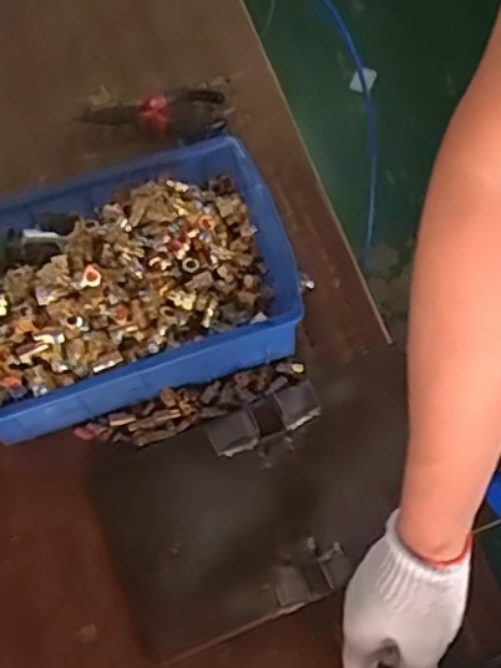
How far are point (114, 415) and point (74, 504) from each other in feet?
0.279

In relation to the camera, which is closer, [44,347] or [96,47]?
[44,347]

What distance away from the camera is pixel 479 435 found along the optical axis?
1.511ft

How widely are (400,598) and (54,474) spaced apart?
1.063ft

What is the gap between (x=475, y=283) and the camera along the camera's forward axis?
41.4 centimetres

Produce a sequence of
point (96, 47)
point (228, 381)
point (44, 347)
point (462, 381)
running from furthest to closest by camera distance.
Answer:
point (96, 47) > point (228, 381) > point (44, 347) > point (462, 381)

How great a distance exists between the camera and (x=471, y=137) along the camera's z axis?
395mm

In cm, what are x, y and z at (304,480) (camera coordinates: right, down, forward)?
(4.6, 12.5, 62.2)

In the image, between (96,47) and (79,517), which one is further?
(96,47)

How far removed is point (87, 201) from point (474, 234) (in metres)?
0.403

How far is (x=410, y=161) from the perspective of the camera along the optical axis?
5.940 ft

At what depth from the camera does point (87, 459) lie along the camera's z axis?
65.1 centimetres

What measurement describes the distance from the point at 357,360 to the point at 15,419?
0.979 ft

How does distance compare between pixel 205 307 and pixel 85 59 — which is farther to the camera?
pixel 85 59

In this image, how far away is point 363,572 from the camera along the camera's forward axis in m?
0.546

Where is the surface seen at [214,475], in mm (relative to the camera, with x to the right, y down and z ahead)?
(-31, 123, 630)

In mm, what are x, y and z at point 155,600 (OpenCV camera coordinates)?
(-78, 217, 587)

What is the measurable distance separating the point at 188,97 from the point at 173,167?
150 mm

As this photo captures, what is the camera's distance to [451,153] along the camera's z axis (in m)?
0.407

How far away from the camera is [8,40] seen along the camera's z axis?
0.827 meters

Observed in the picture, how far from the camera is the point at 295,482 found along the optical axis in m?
0.621

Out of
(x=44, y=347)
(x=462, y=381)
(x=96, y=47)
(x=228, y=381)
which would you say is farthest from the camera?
(x=96, y=47)

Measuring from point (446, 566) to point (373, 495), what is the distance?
0.139 meters
